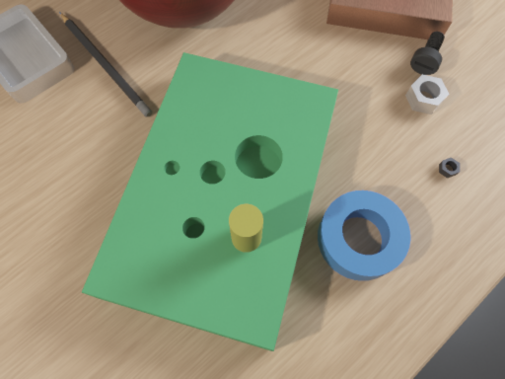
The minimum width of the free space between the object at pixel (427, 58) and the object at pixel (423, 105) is 0.3 inches.
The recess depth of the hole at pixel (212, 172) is 0.4 inches.
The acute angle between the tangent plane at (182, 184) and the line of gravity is 90°.
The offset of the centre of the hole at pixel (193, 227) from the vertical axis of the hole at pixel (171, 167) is 1.8 inches.
